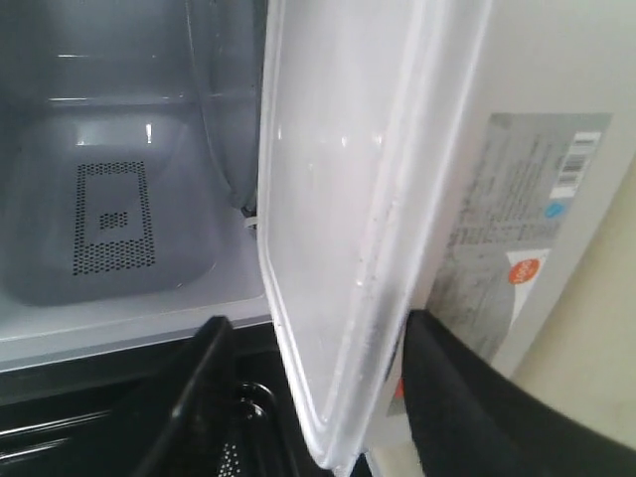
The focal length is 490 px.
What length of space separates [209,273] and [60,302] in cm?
9.5

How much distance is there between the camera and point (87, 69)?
460mm

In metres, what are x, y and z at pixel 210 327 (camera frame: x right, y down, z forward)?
(-0.024, 0.024, 0.110)

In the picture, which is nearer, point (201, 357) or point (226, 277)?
point (201, 357)

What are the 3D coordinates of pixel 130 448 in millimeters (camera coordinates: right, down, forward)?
(-25, 31, 67)

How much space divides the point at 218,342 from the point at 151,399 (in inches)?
0.87

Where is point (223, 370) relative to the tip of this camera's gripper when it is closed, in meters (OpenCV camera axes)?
(-0.022, -0.001, -0.015)

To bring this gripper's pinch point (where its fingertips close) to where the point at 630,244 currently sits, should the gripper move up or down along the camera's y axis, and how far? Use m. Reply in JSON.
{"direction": "up", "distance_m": 0.028}

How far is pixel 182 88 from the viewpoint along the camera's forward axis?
497 mm

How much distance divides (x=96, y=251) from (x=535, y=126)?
0.35m

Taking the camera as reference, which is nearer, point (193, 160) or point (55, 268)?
point (55, 268)

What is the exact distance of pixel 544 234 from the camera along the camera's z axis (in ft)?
0.40

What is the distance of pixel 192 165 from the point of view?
45.8 cm

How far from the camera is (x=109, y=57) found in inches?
17.96

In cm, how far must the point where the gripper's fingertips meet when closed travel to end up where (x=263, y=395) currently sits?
19.5

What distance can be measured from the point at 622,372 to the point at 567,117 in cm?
6.9

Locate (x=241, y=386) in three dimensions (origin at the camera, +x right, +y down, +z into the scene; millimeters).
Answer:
(-46, 102, 301)

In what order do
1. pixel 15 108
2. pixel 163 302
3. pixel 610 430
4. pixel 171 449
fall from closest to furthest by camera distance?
pixel 171 449 < pixel 610 430 < pixel 163 302 < pixel 15 108

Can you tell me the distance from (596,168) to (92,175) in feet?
1.39

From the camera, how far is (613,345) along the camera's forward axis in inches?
5.05

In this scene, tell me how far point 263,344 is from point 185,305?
0.06 meters

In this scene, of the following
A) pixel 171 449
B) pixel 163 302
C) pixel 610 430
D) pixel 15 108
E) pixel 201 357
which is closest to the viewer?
pixel 171 449

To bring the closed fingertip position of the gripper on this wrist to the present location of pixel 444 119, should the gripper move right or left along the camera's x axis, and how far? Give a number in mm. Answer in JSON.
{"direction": "right", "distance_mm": 24}

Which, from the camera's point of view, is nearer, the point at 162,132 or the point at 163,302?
the point at 163,302

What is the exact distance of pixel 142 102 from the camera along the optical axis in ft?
1.62

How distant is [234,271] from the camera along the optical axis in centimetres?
34.8

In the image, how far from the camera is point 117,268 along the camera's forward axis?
0.37 meters
